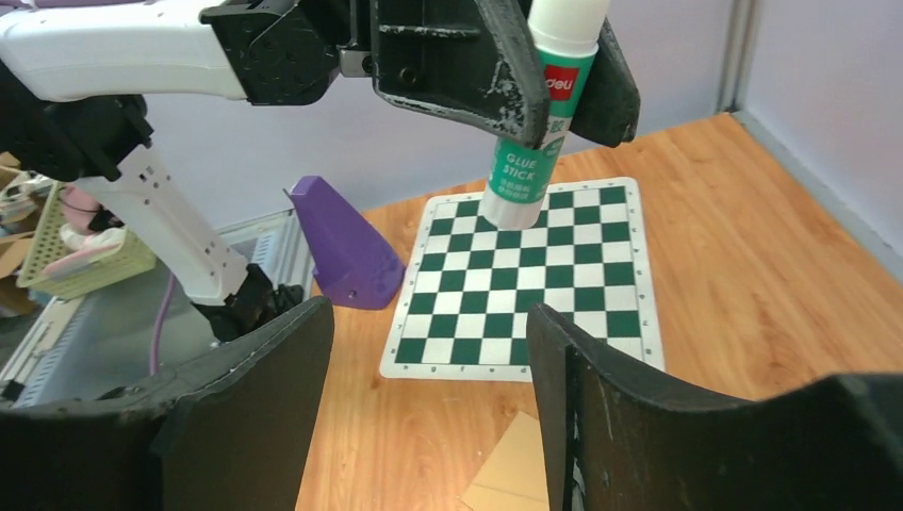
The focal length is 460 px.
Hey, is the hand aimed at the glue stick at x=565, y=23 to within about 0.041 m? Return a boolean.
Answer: False
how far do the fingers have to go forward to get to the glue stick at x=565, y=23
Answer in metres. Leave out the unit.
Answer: 0.026
